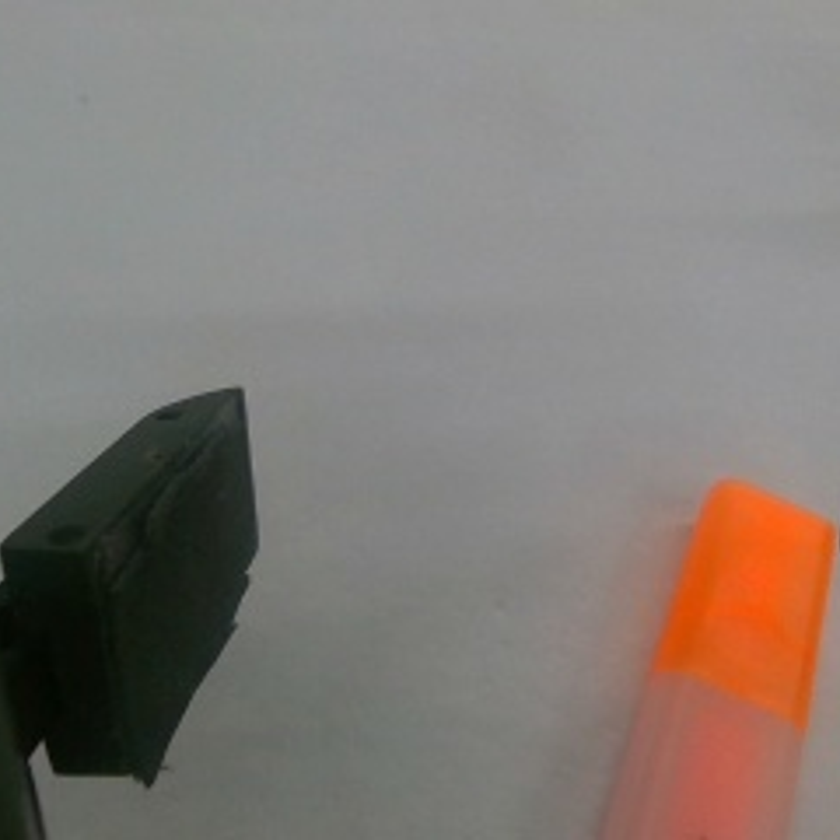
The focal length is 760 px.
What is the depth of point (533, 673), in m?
0.13
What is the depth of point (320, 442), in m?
0.15
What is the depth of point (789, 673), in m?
0.12
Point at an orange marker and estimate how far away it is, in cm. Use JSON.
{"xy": [705, 778], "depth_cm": 10.9}
